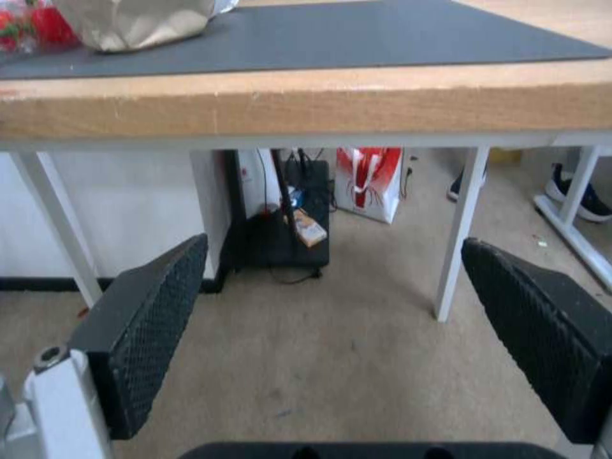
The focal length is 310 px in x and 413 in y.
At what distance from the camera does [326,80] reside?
18.3cm

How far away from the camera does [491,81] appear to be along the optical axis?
17.3cm

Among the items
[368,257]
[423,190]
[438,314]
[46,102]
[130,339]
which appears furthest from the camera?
[423,190]

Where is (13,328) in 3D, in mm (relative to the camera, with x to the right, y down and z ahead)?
(-1023, 248, 1065)

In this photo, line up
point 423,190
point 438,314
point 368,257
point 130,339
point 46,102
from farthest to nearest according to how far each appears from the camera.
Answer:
point 423,190, point 368,257, point 438,314, point 46,102, point 130,339

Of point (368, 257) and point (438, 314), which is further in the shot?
point (368, 257)

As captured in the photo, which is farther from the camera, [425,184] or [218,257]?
[425,184]

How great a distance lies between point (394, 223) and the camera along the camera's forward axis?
1417 millimetres

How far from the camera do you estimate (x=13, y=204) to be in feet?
3.353

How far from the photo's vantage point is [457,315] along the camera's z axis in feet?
3.430

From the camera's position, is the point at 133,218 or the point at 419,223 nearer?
the point at 133,218

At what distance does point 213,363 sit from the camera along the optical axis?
95.1 centimetres

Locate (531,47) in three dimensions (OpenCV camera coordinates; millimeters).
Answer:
(170, -106, 230)

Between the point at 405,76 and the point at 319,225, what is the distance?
41.70 inches

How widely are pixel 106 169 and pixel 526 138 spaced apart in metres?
1.088

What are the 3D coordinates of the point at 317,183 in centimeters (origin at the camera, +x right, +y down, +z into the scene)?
(5.0, -17.8, 149.9)

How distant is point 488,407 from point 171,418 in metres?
0.857

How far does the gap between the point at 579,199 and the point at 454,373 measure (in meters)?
0.883

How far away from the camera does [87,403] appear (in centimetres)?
5.7

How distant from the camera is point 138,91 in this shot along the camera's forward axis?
18.8 centimetres

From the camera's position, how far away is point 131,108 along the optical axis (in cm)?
18.8

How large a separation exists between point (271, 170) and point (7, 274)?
104.2cm

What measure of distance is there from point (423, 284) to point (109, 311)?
119.1 cm
